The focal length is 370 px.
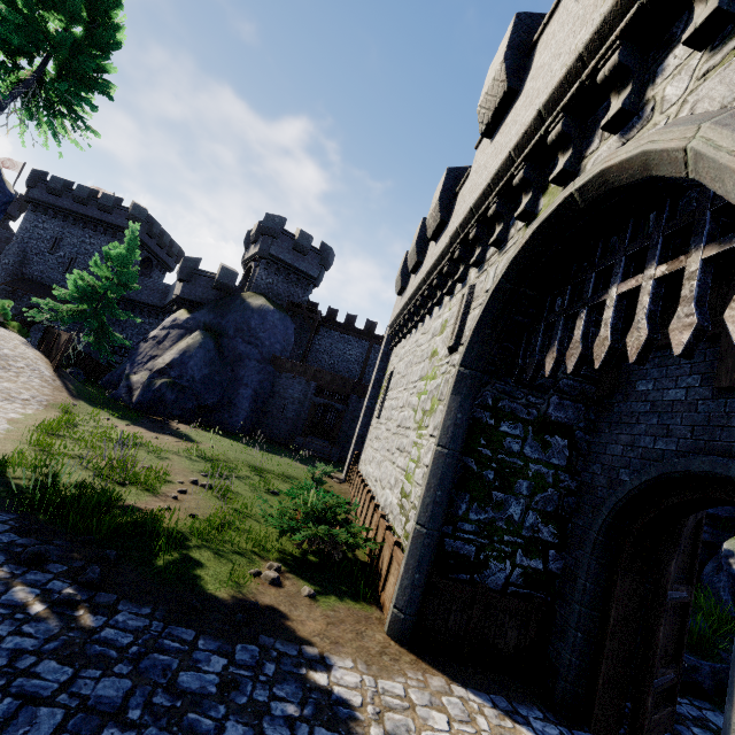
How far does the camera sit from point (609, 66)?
13.7 ft

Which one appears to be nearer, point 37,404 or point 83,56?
point 37,404

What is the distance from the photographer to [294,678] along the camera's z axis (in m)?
4.40

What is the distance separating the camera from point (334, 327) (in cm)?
3441

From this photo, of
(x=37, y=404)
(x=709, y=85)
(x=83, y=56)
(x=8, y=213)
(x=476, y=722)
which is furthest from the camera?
(x=8, y=213)

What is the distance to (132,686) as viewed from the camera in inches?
143

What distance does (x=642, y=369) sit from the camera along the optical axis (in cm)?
610

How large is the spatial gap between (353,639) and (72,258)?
45092mm

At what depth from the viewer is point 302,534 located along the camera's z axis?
23.8ft

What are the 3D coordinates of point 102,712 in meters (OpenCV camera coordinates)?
(-2.37, 3.08, 3.29)

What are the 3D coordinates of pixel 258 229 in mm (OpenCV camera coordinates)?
(-9533, -12156, 32281)

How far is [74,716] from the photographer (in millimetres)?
3180

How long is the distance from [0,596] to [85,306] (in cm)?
2582

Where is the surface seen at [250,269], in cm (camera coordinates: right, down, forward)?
(-1058, -891, 3334)

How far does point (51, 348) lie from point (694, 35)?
27.3m

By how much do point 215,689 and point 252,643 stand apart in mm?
903

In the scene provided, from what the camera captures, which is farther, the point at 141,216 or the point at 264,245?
the point at 141,216

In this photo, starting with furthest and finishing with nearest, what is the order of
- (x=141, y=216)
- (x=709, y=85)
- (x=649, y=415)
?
(x=141, y=216)
(x=649, y=415)
(x=709, y=85)

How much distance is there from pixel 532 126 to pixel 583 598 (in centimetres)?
735

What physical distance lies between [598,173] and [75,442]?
14341 mm

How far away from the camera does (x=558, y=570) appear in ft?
21.2

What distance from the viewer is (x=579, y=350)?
4695 millimetres
